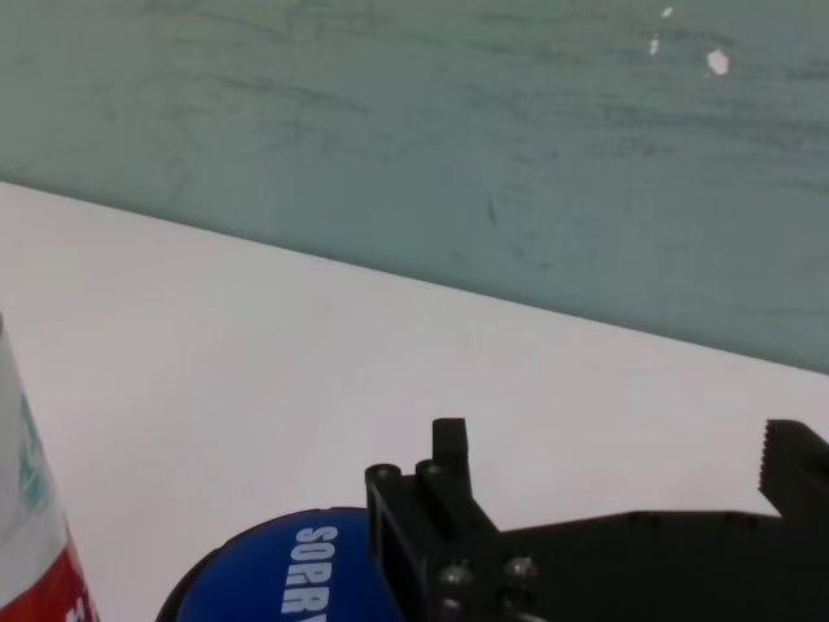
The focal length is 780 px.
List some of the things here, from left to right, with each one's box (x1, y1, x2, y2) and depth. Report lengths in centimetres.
1. white and red bottle: [0, 317, 98, 622]; 12.4 cm
2. blue round lid: [176, 509, 400, 622]; 18.8 cm

